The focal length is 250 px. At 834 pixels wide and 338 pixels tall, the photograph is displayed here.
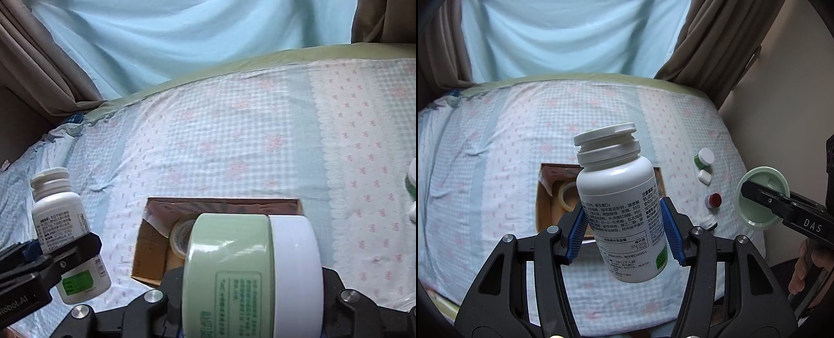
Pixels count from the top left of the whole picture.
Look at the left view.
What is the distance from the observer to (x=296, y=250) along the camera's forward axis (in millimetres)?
74

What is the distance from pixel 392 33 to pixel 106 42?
3.576ft

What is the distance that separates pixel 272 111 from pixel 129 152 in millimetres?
439

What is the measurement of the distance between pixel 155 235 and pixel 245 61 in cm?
56.1

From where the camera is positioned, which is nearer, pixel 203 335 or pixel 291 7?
pixel 203 335

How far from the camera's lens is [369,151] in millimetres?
423

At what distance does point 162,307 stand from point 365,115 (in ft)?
1.804

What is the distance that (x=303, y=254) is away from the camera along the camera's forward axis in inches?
2.87

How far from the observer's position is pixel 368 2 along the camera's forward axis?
1.583 ft

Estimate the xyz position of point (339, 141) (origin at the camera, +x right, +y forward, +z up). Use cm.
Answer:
(26.7, 46.3, 6.0)

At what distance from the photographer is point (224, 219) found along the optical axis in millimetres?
91

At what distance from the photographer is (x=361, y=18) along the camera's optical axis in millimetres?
548

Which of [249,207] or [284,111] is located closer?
[249,207]

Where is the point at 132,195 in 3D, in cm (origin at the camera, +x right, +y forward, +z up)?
(-20.4, 65.4, -7.0)

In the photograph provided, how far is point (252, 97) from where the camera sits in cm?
63.1

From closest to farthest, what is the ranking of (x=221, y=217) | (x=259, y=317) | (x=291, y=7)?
(x=259, y=317)
(x=221, y=217)
(x=291, y=7)

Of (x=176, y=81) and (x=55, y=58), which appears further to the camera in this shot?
(x=55, y=58)

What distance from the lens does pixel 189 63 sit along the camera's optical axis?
3.289ft

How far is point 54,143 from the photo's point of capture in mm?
932

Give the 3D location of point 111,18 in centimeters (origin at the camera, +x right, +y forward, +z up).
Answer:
(-42.2, 85.0, 61.2)

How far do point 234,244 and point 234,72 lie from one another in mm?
712

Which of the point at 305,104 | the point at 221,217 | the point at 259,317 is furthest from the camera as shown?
the point at 305,104

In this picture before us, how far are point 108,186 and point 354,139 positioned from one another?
26.26 inches
